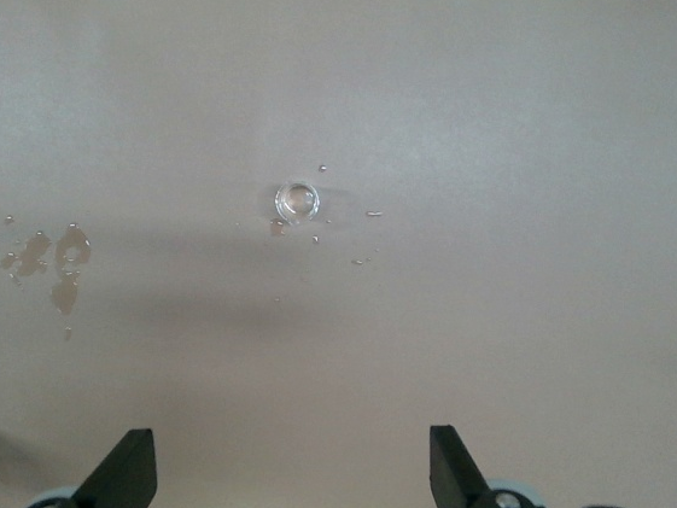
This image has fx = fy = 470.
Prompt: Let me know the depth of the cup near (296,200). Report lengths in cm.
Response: 60.6 centimetres

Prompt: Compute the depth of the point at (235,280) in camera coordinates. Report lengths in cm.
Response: 62.0 centimetres

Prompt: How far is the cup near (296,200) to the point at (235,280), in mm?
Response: 133 millimetres

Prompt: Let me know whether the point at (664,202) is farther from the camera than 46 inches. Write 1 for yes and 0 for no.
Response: 0

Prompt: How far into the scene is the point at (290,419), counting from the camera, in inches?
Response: 25.6 inches

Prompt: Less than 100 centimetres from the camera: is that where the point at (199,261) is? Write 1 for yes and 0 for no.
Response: 1

